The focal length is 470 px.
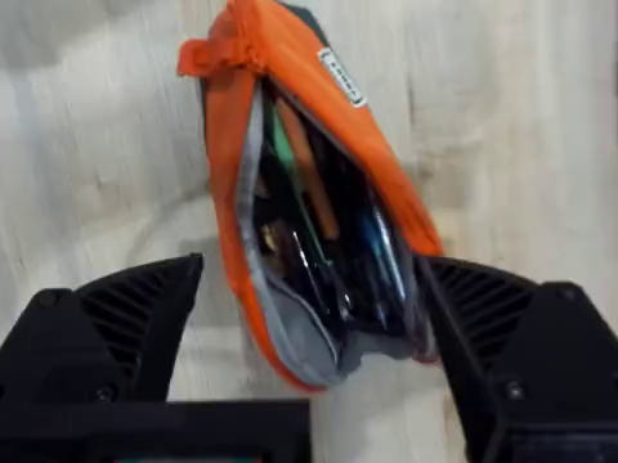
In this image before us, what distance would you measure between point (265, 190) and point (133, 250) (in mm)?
112

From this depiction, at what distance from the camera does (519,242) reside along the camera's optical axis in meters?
0.331

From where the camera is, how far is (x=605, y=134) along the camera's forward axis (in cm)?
31.8

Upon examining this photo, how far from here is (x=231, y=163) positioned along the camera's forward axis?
8.64 inches

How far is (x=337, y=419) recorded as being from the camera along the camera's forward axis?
353 millimetres

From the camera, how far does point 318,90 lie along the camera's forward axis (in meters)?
0.217

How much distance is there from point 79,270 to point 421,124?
252 mm

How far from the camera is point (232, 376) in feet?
1.122

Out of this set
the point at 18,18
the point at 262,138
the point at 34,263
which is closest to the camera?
the point at 262,138

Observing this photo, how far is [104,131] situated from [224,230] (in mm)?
137

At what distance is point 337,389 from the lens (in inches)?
13.70

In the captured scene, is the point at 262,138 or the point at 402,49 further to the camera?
the point at 402,49

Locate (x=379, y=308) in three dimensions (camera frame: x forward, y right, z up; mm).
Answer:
(301, 45, -49)

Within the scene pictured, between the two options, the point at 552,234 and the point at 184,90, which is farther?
the point at 552,234

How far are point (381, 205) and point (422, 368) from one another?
137 millimetres

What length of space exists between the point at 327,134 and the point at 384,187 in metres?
0.037

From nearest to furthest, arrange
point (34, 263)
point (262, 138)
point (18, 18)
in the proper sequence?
point (262, 138) < point (18, 18) < point (34, 263)

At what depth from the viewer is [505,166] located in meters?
0.319

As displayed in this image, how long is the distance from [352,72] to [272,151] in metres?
0.083

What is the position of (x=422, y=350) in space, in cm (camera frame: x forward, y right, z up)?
(27.2, 6.5, -6.8)

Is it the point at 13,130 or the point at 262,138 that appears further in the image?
the point at 13,130

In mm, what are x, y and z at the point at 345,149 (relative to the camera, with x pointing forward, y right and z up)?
(225, 17, 39)

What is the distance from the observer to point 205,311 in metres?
0.331
